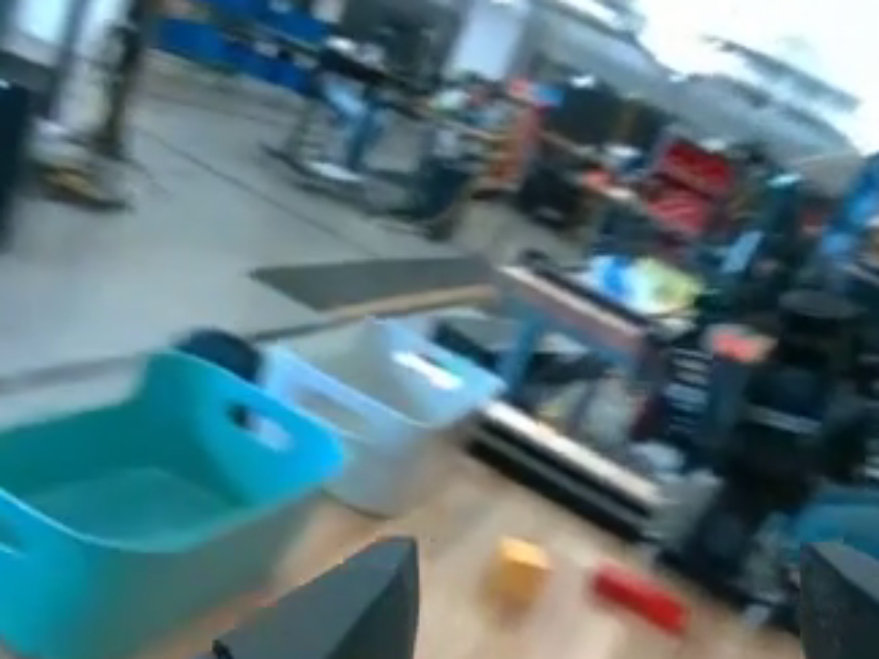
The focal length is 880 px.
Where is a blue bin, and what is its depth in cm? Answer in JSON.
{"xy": [28, 548], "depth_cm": 34.6}
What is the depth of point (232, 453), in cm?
54.0
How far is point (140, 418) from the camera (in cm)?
52.5
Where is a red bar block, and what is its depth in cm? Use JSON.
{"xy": [627, 586], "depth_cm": 66.7}
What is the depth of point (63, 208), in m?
3.506
